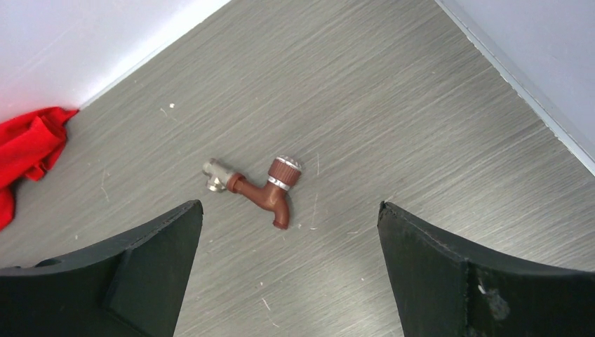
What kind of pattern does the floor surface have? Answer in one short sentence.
The floor has a greyish wood-grain pattern with fine streaks.
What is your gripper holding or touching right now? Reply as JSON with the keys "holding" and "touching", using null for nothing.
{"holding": null, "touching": null}
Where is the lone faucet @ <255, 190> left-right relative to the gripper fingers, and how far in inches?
left 1.8 inches
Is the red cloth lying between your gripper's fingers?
No, it's off at the left edge.
